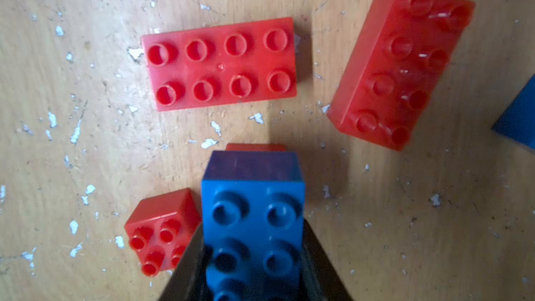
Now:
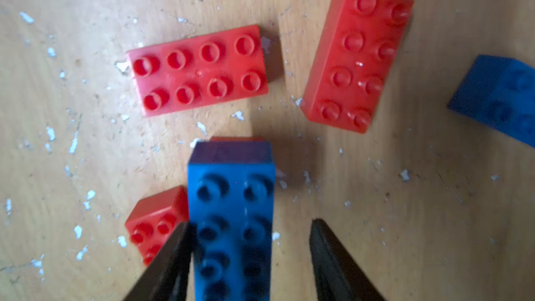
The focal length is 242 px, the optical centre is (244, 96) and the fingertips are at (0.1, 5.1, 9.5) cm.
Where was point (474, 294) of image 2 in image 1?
out of view
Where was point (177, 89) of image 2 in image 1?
[195, 83]
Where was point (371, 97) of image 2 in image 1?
[413, 111]
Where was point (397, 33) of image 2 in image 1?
[451, 40]
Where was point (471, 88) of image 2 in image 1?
[523, 110]
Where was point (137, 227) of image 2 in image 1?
[138, 231]
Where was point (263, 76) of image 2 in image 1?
[293, 77]
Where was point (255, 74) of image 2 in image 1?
[285, 73]
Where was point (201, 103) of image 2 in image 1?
[220, 101]
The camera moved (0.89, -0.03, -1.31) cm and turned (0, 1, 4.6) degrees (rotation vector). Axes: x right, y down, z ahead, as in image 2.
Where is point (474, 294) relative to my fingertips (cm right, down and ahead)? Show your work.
Same point in image 1: out of view, so can't triangulate
Depth by eye ≈ 17.6 cm
Right of the camera ≈ 16.8 cm
Down from the camera ≈ 13.5 cm
From the fingertips = (right, down, depth) - fingertips = (16.8, 13.5, 17.6) - (0.1, 5.1, 9.5) = (16.7, 8.4, 8.1) cm
If I closed now, would that point be between the fingertips? no
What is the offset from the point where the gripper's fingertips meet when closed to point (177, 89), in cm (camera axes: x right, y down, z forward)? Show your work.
Same point in image 1: (195, 83)
Lens distortion: small
With the camera's turn undone = (195, 83) rotated by (0, -1, -4.6) degrees = (190, 87)
Shift in x = 190 - 177 = 13 px
Pixels from centre = 190 - 244 = -54 px
Depth = (focal length * move right - pixels from centre * move ahead) / shift = (242 * 0.89 - (-54) * (-1.31)) / 13 = (215.38 - 70.74) / 13 = 144.64 / 13 = 11.1 cm
Right of the camera = (x - centre x) * depth / focal length = (177 - 244) * 11.1 / 242 = -3.1 cm
Down from the camera = (y - centre y) * depth / focal length = (89 - 96) * 11.1 / 242 = -0.3 cm
From the fingertips = (right, down, depth) - fingertips = (-3.1, -0.3, 11.1) - (0.1, 5.1, 9.5) = (-3.2, -5.4, 1.6) cm
If I closed now, would that point be between the fingertips? no
